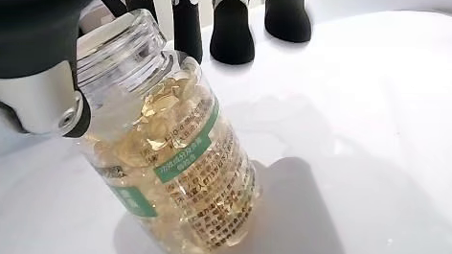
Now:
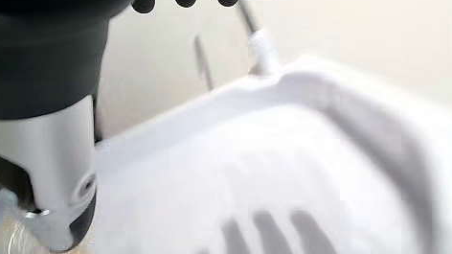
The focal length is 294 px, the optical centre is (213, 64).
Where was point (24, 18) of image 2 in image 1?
on the gripper
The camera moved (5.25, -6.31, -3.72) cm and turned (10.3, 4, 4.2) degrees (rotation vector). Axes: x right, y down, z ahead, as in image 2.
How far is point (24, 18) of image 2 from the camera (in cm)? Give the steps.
Same point in image 1: it moves with the camera, so can't triangulate
Estimated depth ≈ 4.8 cm
